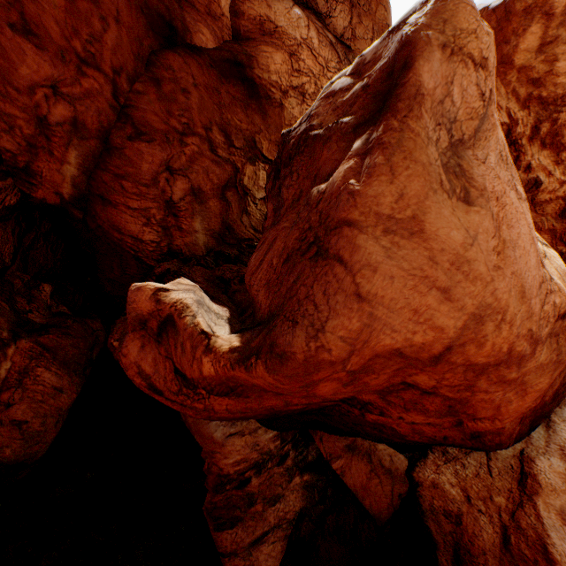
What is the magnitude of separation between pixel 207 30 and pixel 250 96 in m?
3.18

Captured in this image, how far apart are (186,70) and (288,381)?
13.7m

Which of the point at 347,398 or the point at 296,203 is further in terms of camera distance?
the point at 347,398

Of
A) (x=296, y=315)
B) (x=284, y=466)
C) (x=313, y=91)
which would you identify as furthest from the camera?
(x=313, y=91)

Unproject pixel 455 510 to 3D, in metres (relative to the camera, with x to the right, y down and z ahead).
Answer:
(4.30, 5.69, 7.07)

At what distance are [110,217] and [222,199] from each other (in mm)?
5117

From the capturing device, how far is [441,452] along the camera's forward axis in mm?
8023

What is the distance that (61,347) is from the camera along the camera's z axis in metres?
12.6

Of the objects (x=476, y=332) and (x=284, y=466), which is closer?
(x=476, y=332)

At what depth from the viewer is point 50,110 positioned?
10.9 metres

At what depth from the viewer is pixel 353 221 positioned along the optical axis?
393cm

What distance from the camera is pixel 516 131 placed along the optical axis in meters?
14.8

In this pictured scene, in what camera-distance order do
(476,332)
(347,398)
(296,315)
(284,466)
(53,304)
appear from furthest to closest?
(53,304), (284,466), (347,398), (476,332), (296,315)

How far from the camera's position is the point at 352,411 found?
276 inches

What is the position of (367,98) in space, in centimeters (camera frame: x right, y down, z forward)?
(160, -350, 537)

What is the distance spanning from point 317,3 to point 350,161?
19093 millimetres

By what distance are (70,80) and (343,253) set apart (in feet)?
43.9

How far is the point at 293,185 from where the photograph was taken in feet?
20.0

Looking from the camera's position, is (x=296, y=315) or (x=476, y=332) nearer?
(x=296, y=315)

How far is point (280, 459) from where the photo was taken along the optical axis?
38.5ft

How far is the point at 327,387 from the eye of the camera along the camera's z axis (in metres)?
4.70

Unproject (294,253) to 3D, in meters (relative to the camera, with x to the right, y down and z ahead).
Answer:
(0.20, -0.50, 4.76)

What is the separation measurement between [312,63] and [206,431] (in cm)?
1757
